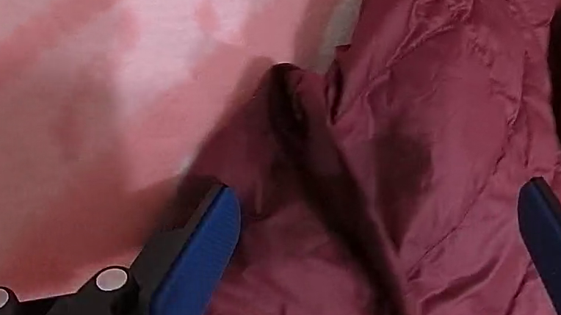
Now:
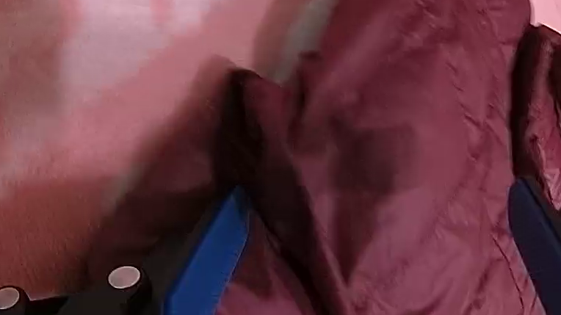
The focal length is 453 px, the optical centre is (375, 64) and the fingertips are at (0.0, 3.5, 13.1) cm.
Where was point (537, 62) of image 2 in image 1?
out of view
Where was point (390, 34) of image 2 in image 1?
[412, 20]
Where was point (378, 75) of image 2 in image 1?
[405, 57]
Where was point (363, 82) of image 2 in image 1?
[392, 64]
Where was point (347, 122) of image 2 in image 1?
[382, 102]
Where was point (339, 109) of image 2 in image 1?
[373, 91]
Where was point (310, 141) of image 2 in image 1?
[350, 122]
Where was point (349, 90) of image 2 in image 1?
[380, 73]
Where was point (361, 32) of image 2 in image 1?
[386, 21]
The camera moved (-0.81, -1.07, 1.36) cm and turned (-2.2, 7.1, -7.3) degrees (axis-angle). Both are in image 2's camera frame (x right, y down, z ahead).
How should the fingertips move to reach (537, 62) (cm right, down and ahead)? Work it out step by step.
Match in image 1: out of view, so can't triangulate
Depth by eye ≈ 29.5 cm
Right of the camera ≈ 11.0 cm
Down from the camera ≈ -0.1 cm
From the fingertips = (right, down, depth) − fingertips = (11.0, -0.1, 29.5) − (0.0, 3.5, 13.1) = (11.0, -3.6, 16.4) cm
Would the fingertips close on that exact spot? no
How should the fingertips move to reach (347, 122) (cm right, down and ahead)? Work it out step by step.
Match in image 1: (382, 102)
Lens distortion: small
Corrected for the turn = (382, 102) rotated by (2.2, -7.1, 7.3) degrees = (322, 82)
Disparity in y = 82 − 122 = -40 px
Pixels from centre = 82 − 64 = 18 px
Depth = (focal length × move down − pixels from centre × move ahead) ÷ disparity = (453 × (-1.07) − 18 × 1.36) ÷ (-40) = (-484.71 − 24.48) ÷ (-40) = -509.19 ÷ (-40) = 12.7 cm
Right of the camera = (x − centre x) × depth ÷ focal length = (347 − 375) × 12.7 ÷ 453 = -0.8 cm
Down from the camera = (y − centre y) × depth ÷ focal length = (122 − 64) × 12.7 ÷ 453 = 1.6 cm
From the fingertips = (right, down, depth) − fingertips = (-0.8, 1.6, 12.7) − (0.0, 3.5, 13.1) = (-0.8, -1.9, -0.4) cm
Would the fingertips close on that exact spot? maybe
